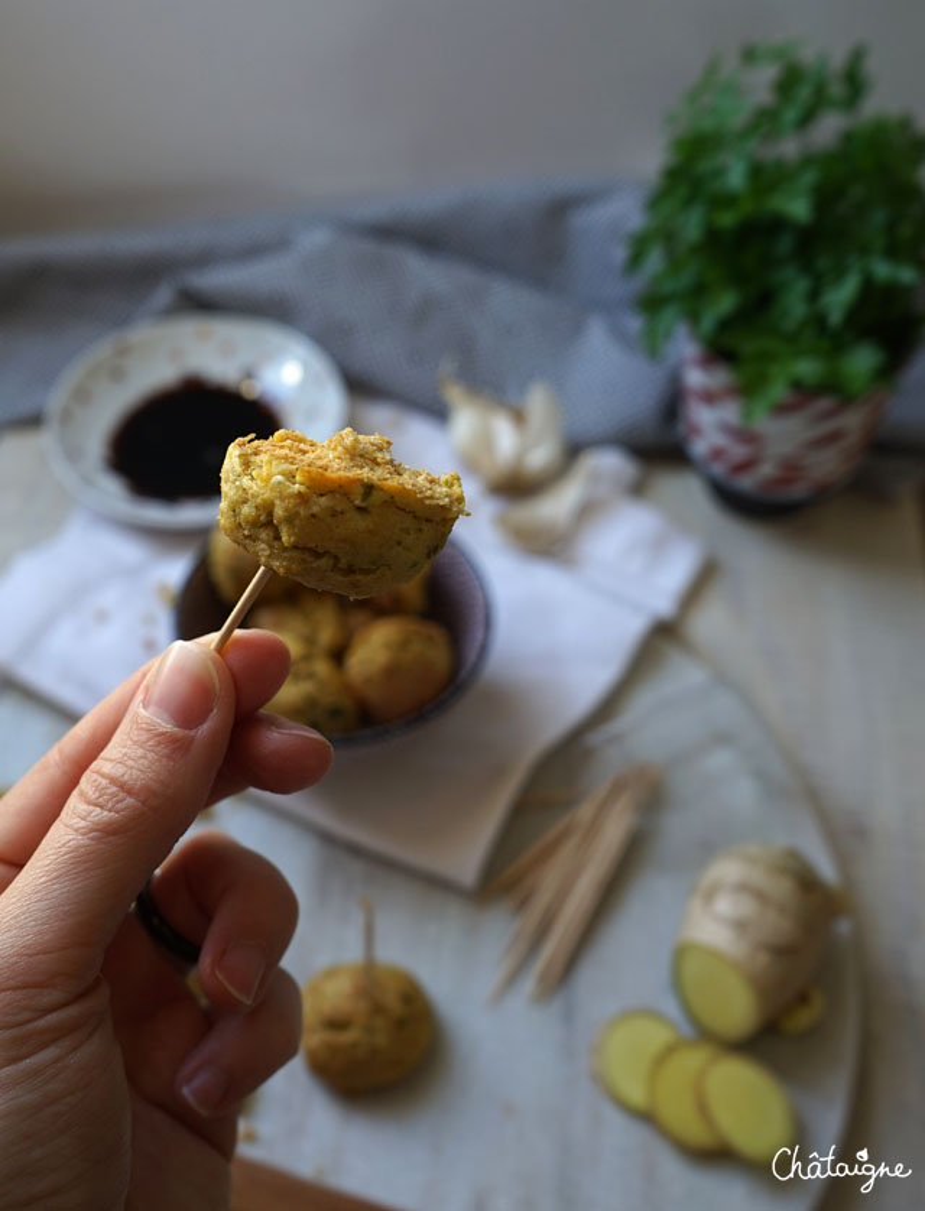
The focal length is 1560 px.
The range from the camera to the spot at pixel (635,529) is 57.2cm.
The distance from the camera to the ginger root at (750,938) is 44.7cm.
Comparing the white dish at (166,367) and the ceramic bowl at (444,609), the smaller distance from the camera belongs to the ceramic bowl.
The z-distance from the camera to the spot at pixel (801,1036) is 45.5cm.
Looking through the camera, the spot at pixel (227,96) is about 63.0cm away.
